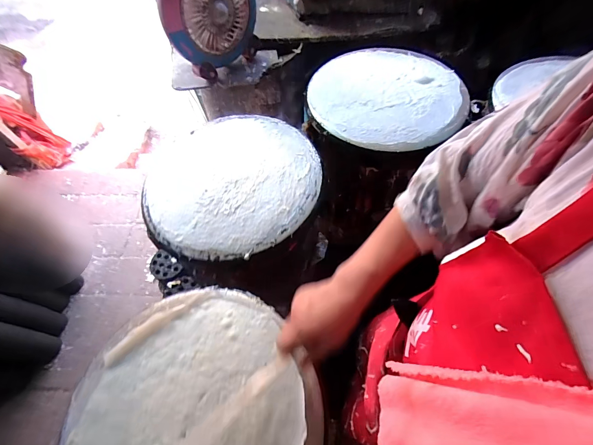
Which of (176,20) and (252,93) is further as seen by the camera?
(252,93)

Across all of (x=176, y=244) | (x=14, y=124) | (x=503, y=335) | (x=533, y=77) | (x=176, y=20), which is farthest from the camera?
(x=14, y=124)

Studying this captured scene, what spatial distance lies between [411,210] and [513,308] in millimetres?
192

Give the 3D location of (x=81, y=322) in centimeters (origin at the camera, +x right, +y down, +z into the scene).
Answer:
(-95.7, 44.6, 139.4)

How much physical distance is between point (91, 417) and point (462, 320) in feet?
1.713

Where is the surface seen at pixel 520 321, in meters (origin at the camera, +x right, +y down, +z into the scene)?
(0.148, 0.065, 0.207)

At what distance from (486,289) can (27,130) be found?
2329 mm

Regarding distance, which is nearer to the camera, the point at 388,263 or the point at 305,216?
the point at 388,263

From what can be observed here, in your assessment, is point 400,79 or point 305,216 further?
point 400,79

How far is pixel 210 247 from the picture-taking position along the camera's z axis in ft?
1.913

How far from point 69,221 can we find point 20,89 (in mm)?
833

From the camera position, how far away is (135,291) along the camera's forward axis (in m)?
1.466

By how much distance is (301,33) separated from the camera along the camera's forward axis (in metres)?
0.919

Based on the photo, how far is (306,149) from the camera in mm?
692

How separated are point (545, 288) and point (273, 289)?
2.384 feet

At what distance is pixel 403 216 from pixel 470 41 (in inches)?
37.77

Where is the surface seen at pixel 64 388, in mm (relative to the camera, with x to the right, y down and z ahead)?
(-948, 679, 1279)

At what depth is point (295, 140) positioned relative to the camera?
0.708 meters

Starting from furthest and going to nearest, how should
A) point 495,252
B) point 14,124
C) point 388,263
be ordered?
point 14,124 → point 388,263 → point 495,252

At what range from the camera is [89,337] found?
1366 millimetres

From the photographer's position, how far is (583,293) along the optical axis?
0.172 metres

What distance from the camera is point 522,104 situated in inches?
11.55

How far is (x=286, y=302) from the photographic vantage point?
0.886 m
